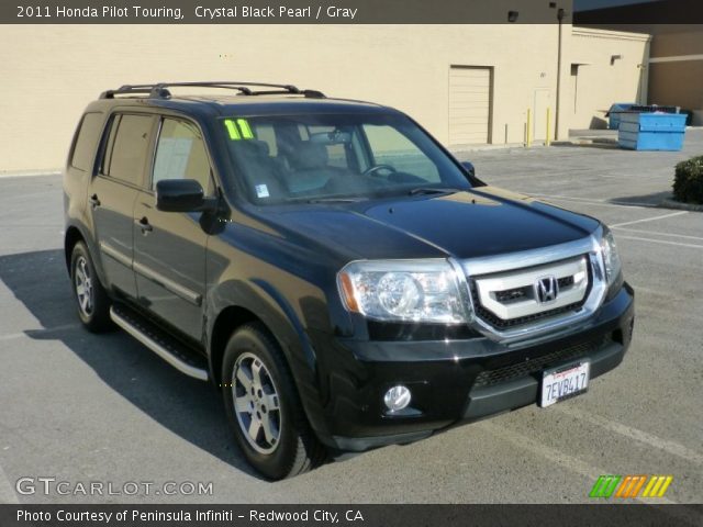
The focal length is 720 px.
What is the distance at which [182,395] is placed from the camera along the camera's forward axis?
4.59 meters

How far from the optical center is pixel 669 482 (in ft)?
11.2

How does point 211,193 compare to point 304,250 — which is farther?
point 211,193

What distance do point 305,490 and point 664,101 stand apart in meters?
46.5

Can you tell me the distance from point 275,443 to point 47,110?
18.5 metres

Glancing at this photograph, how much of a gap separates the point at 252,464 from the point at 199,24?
65.1ft

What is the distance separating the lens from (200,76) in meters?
21.6

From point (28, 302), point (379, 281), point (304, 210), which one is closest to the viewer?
point (379, 281)

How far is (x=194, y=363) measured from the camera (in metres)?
4.08

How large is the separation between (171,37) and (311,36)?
4.77 meters

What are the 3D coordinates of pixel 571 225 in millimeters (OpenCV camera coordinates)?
(1132, -195, 3715)

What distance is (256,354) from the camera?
3.40 meters

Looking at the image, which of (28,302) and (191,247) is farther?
(28,302)

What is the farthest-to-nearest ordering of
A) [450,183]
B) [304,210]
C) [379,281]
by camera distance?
[450,183], [304,210], [379,281]

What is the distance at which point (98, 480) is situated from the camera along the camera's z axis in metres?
3.56

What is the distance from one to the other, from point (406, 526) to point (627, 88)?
44.2 meters

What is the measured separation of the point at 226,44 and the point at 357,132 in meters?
18.6

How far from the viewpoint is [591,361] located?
11.4ft

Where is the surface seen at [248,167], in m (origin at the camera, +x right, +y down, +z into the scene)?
(-0.57, -0.53, 3.98)

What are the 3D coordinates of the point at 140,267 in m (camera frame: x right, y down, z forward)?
(-1.36, 0.02, 4.65)

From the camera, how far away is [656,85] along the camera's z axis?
44.5 metres

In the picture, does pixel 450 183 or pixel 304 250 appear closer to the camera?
pixel 304 250

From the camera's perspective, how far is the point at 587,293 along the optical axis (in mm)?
3545
